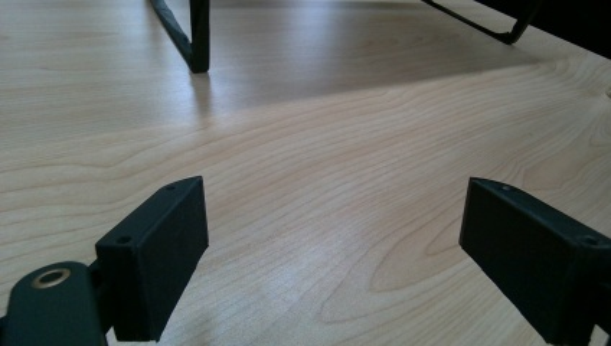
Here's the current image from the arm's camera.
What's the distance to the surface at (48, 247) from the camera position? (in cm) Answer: 14 centimetres
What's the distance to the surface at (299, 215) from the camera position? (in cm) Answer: 18 centimetres
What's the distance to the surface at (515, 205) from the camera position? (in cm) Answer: 8 centimetres
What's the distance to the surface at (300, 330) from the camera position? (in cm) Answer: 14 centimetres
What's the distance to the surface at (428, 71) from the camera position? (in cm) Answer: 38 centimetres
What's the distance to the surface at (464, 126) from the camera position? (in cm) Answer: 30 centimetres
